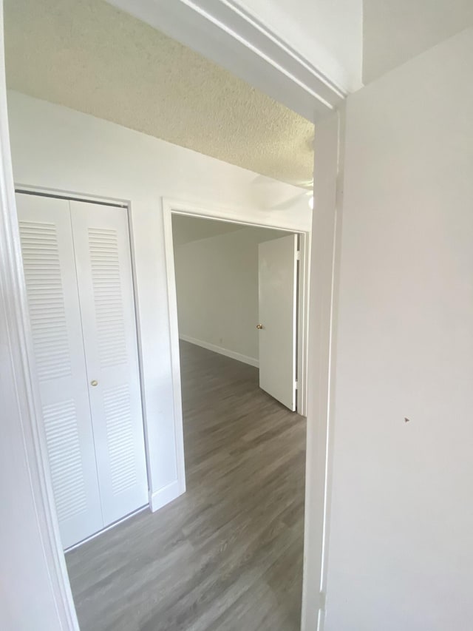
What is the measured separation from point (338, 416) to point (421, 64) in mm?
887

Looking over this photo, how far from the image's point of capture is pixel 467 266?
54 cm

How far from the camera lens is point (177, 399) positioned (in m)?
1.76

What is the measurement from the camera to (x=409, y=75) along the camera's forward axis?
573 mm

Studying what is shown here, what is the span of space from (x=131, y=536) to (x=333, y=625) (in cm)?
123

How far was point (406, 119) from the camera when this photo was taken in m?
0.59

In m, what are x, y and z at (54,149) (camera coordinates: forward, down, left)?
(1.24, -0.80, 0.88)

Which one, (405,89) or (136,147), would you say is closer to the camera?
(405,89)

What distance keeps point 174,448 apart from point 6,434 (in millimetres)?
1638

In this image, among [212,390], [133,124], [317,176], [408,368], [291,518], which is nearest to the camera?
[408,368]

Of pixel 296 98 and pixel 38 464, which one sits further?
pixel 296 98

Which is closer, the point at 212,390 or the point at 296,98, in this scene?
the point at 296,98

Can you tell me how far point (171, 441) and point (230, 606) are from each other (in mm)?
858

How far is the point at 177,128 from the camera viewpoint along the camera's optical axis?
142 cm

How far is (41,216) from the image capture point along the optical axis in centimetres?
126

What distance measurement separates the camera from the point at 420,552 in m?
0.66

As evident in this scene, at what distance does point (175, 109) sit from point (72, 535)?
2399 mm

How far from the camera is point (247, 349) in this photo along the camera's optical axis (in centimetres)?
457

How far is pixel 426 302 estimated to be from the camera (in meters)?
0.60

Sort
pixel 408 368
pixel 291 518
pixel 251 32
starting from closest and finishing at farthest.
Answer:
pixel 251 32
pixel 408 368
pixel 291 518

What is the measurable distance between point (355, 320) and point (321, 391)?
28 cm

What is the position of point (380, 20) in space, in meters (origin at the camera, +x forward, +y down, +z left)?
(0.65, -0.75, -0.37)

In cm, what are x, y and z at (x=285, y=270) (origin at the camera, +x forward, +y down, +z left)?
(280, -49, -54)
